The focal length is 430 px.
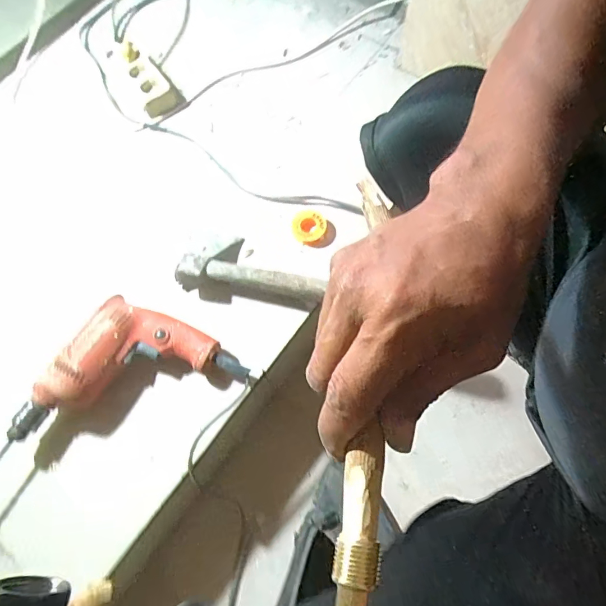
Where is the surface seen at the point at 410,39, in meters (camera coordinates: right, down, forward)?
(0.178, -0.437, 0.712)

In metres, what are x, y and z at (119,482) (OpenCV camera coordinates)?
(-0.231, 0.226, 0.539)

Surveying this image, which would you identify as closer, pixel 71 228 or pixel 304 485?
pixel 304 485

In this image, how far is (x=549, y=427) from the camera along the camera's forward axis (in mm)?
323

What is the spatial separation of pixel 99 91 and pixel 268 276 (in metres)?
0.484

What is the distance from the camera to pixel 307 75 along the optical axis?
2.456ft

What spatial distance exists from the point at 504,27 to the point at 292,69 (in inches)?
13.36

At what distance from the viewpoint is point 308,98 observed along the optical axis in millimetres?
745

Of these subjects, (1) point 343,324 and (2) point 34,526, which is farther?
(2) point 34,526

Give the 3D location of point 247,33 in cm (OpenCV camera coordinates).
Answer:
(-11.6, -56.4, 90.1)

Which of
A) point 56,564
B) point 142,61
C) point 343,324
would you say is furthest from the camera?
point 142,61

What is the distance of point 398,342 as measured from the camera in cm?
17.6

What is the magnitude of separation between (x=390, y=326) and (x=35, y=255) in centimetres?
73.0

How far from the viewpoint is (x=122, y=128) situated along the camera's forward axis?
0.723 meters

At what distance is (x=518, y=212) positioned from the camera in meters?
0.205

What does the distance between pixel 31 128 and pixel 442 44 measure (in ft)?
2.282

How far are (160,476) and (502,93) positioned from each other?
0.540 meters

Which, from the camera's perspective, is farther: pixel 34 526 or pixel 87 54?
pixel 87 54

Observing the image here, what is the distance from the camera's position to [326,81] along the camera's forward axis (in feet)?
2.474

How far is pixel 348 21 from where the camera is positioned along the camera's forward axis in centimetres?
81.0

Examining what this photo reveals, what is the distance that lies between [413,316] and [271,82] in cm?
69.4

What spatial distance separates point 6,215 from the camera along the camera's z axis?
2.401 ft

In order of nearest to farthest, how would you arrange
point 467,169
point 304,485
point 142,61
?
point 467,169 → point 304,485 → point 142,61
